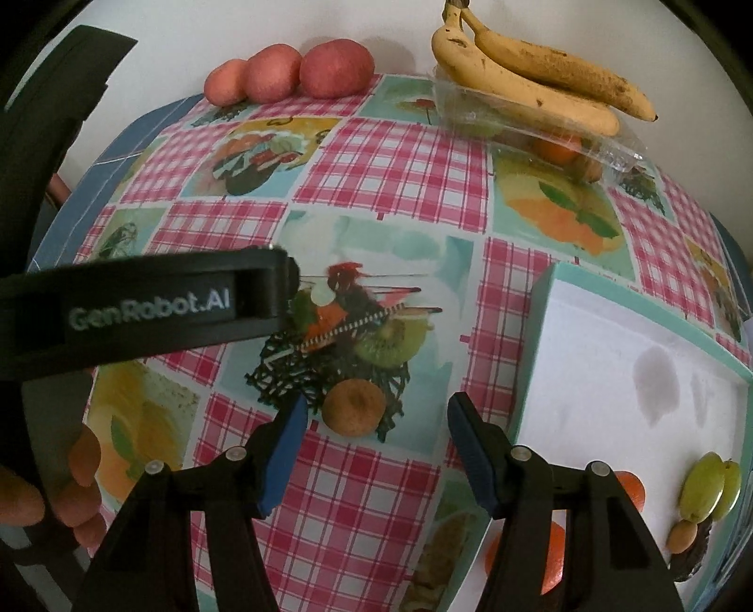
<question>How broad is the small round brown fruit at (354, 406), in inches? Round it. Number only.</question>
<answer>1</answer>
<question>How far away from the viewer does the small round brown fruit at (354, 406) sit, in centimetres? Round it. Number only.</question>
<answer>11</answer>
